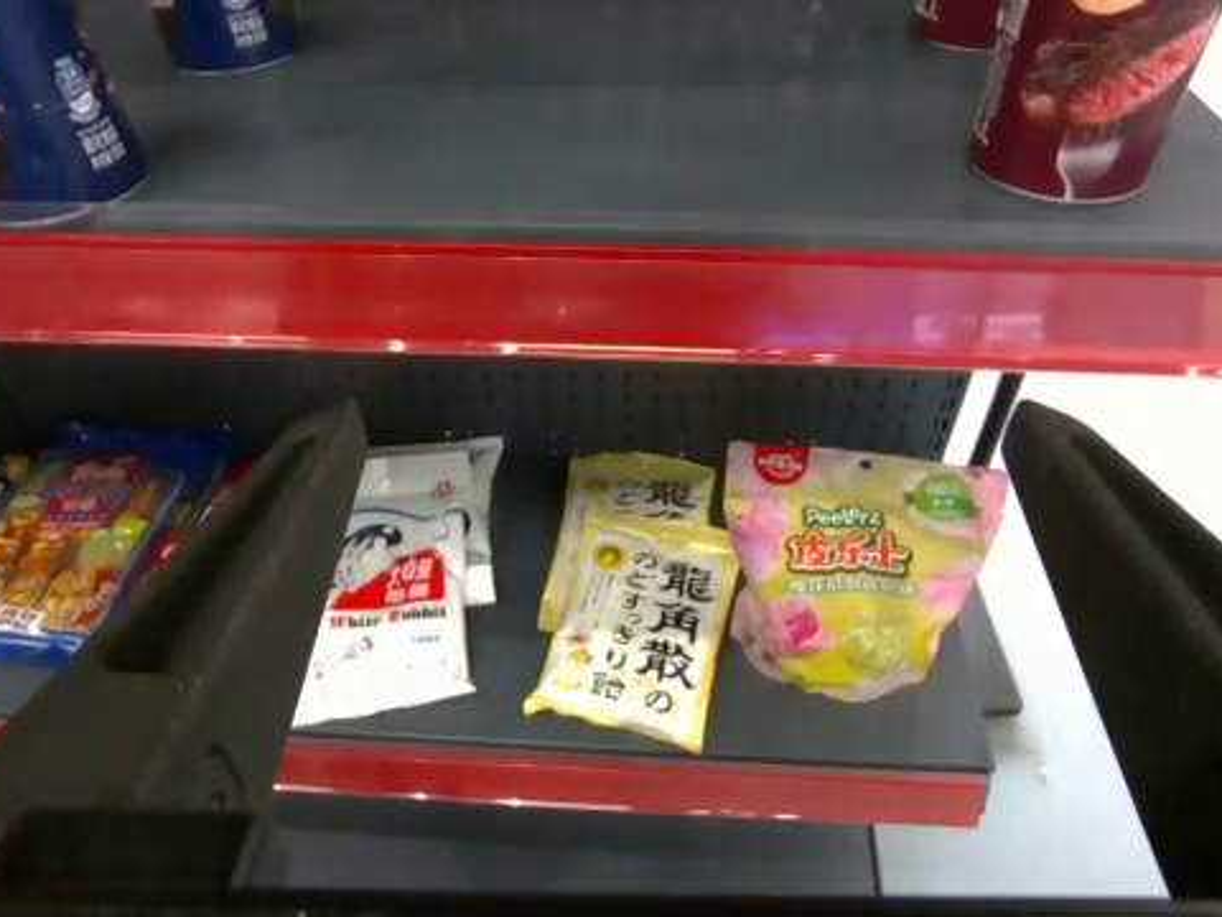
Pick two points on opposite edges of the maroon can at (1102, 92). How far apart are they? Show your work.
Physical size ~ 6.3 cm
Endpoints: (990, 64), (1175, 111)
Size in pixels = sqrt((1175 - 990)**2 + (111 - 64)**2) = 191 px
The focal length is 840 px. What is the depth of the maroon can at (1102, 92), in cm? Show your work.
Depth = focal length * physical size / size in pixels = 840 * 6.3 / 191 = 27.7 cm
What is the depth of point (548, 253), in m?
0.295
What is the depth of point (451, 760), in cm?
61.0
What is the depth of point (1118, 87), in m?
0.280
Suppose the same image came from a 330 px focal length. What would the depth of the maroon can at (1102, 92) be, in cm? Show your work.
Depth = focal length * physical size / size in pixels = 330 * 6.3 / 191 = 10.9 cm
